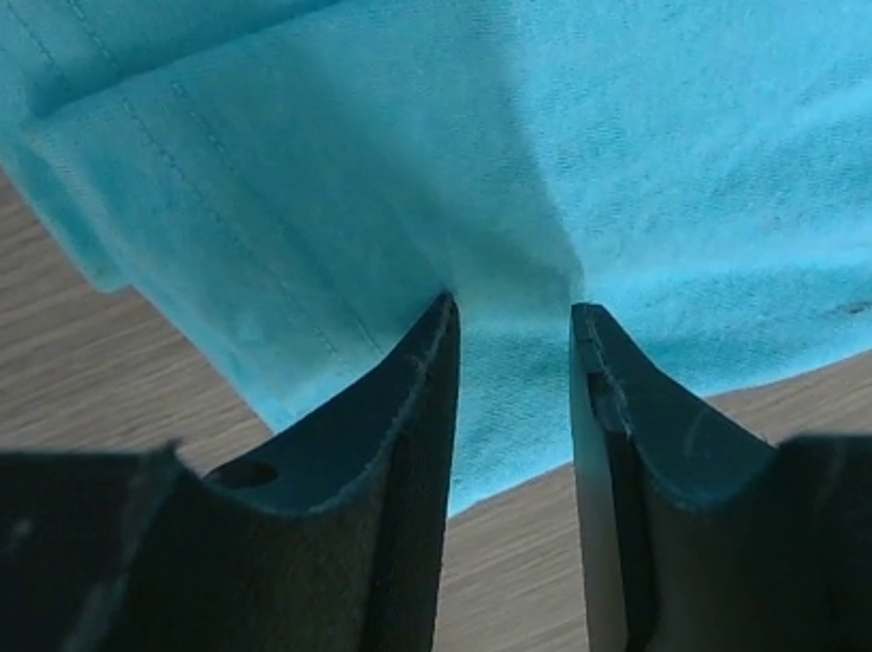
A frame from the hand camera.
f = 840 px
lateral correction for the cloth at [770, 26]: right
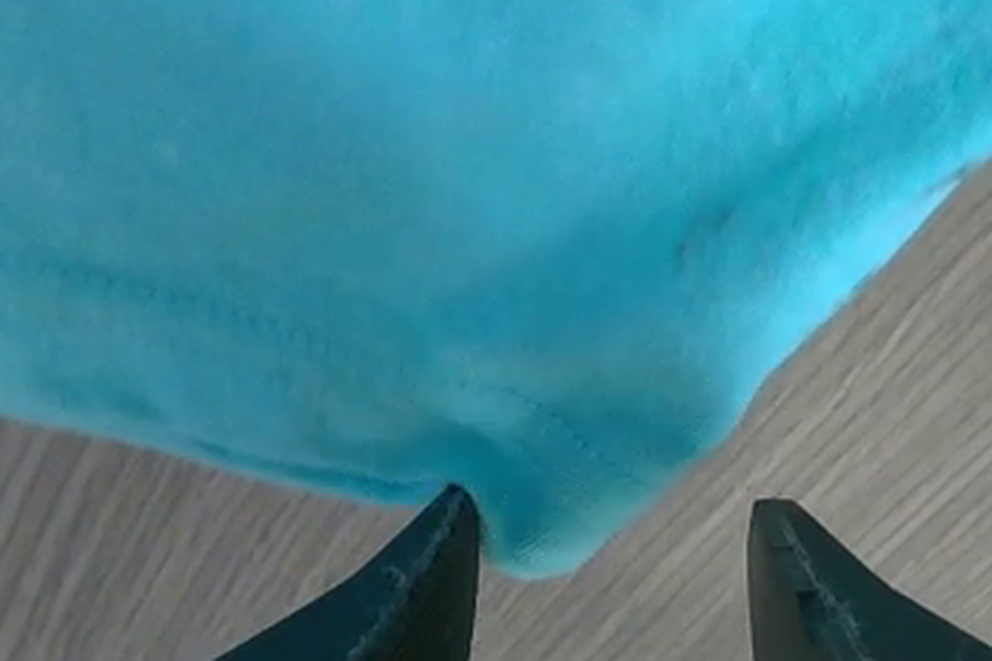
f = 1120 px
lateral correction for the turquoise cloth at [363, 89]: left
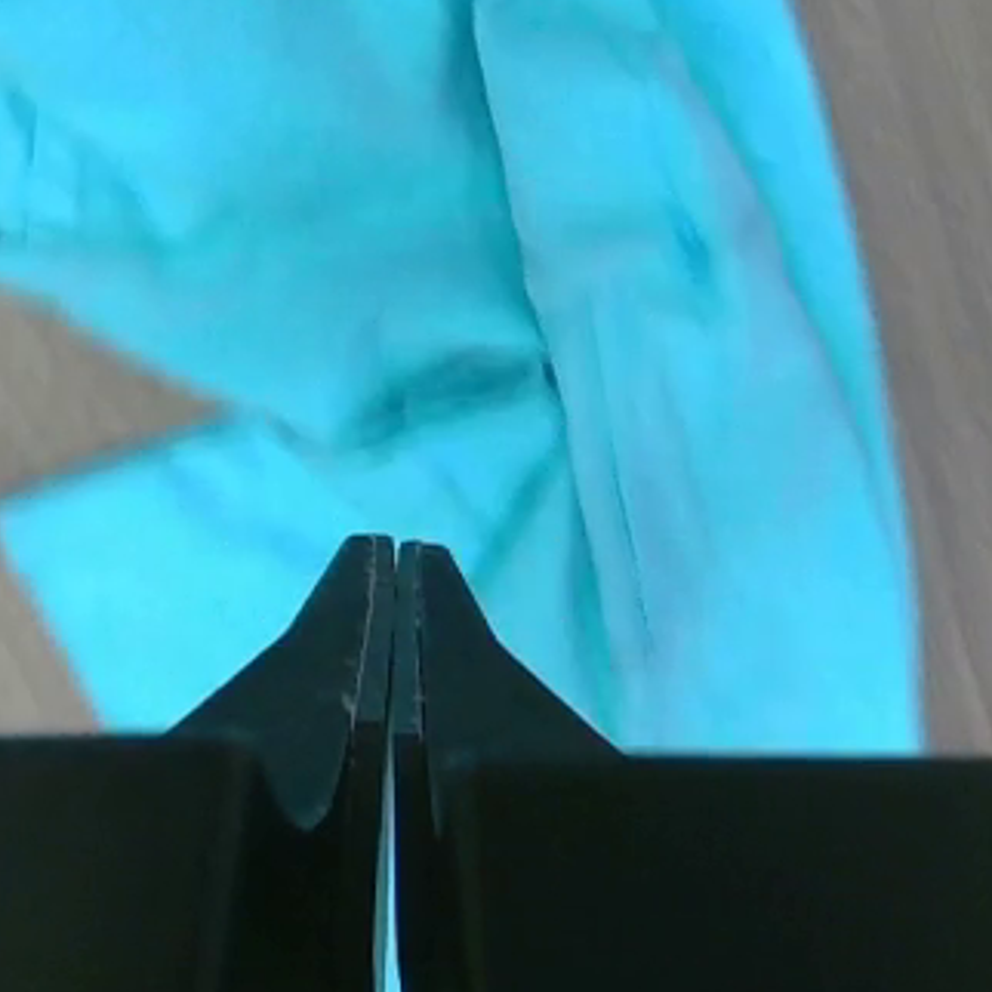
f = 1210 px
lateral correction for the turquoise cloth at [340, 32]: left
